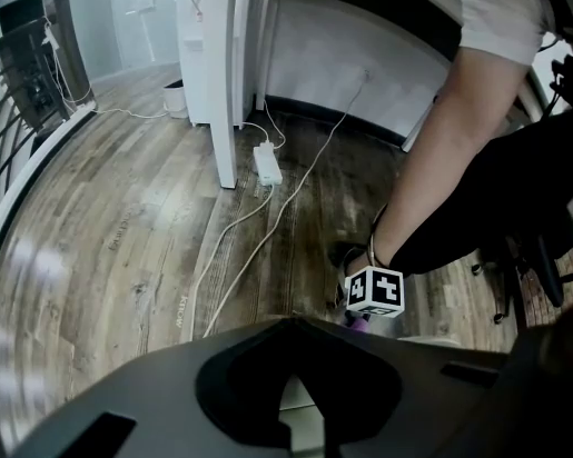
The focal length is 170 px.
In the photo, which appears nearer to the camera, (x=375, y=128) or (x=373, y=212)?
(x=373, y=212)

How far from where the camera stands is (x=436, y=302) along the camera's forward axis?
51.2 centimetres

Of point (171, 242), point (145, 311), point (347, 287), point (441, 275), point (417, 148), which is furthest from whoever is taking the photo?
point (441, 275)

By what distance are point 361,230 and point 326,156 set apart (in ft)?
1.42

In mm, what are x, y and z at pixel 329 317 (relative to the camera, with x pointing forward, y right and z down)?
(441, 125, 255)

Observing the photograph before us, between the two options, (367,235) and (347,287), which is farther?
(367,235)

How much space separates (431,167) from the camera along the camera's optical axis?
17.1 centimetres

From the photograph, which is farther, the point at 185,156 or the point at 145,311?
the point at 185,156

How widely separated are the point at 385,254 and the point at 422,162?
154 mm

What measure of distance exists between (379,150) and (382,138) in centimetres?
18.3

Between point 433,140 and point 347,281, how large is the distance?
0.26 m

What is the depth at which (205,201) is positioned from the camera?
0.56m

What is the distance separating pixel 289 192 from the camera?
64.4 centimetres

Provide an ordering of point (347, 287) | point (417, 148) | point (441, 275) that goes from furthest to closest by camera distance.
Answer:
point (441, 275), point (347, 287), point (417, 148)

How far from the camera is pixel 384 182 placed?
31.83 inches

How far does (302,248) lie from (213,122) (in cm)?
44.4

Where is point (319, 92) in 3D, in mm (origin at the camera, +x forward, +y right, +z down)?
(863, 197, -830)

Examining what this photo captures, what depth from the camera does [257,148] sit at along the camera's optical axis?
27.58 inches

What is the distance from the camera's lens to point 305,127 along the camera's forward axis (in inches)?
36.63

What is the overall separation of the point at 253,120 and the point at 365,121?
738 millimetres

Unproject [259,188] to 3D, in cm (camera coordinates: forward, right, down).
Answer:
(63.1, -10.1, -15.5)

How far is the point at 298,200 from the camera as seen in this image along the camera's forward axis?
632 millimetres

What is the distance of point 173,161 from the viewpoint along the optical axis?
0.63 meters
